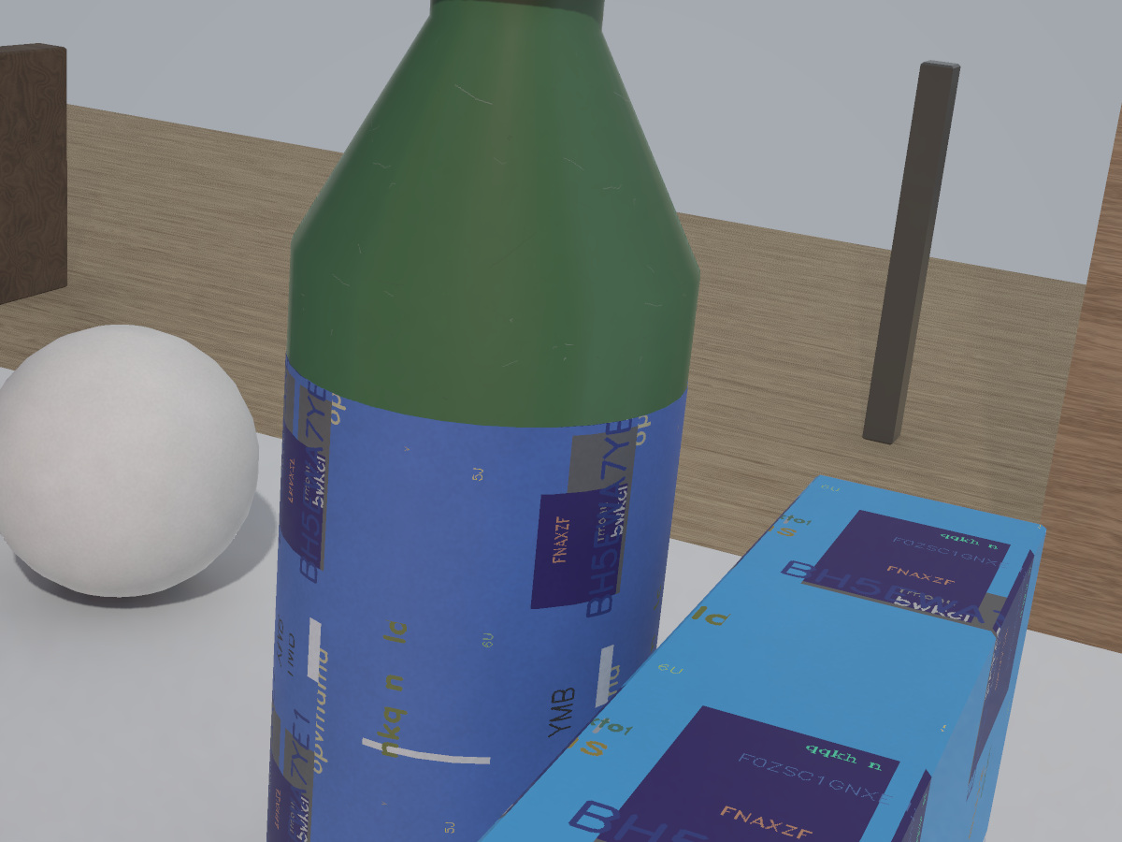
Could you figure out which of the ball at (123,460) and the spot at pixel (987,323) is farther away? the spot at pixel (987,323)
Could you figure out which of the spot at pixel (446,191) and the spot at pixel (659,833) is farther away? the spot at pixel (446,191)
Could you figure out which of the spot at pixel (14,363) and the spot at pixel (588,700) is farther away? the spot at pixel (14,363)
Could you figure out which of the spot at pixel (1048,516) and the spot at pixel (530,480) is farther away? the spot at pixel (1048,516)
Give an estimate of the distance between the spot at pixel (987,323) and the ball at (123,460). 3881 millimetres
